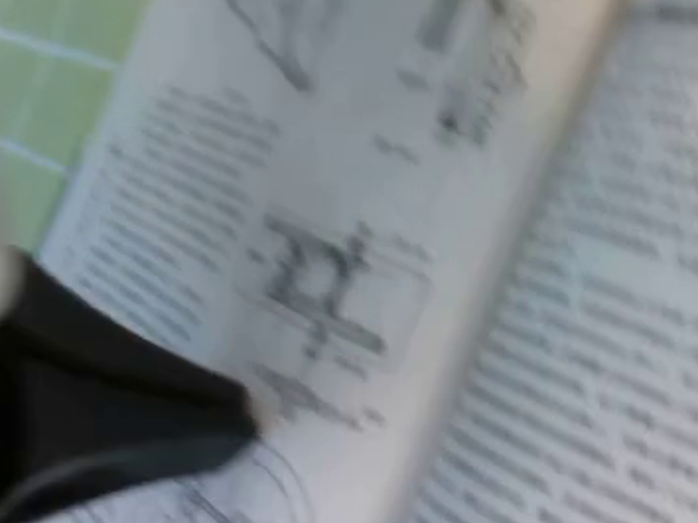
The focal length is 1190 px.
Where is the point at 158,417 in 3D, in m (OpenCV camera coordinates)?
(-0.041, 0.033, 0.258)

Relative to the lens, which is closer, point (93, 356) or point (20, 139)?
point (93, 356)

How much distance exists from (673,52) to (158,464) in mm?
140

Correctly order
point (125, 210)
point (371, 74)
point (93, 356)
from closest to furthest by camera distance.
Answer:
1. point (93, 356)
2. point (371, 74)
3. point (125, 210)

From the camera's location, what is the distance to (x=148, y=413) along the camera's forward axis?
25.7cm

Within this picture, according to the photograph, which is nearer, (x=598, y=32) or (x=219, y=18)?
(x=598, y=32)

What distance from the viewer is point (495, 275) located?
0.268m

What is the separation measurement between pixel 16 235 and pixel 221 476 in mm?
151

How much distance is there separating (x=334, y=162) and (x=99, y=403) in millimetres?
92

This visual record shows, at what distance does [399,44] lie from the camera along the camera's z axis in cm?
30.2

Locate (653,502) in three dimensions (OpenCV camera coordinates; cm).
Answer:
(5.7, 4.5, 22.7)

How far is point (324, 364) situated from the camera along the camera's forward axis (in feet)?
0.950

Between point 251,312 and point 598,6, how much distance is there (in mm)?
118

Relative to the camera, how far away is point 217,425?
0.267m

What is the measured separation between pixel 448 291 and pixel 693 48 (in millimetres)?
74

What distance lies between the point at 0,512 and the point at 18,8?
0.849 feet

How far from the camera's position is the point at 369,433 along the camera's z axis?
0.897 ft

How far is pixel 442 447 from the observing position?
0.264 m

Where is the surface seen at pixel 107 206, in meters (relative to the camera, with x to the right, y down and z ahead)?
(-0.076, -0.018, 0.378)

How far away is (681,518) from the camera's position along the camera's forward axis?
0.733 feet

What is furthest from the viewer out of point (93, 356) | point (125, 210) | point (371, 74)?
point (125, 210)

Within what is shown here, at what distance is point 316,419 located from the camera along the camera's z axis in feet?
0.938
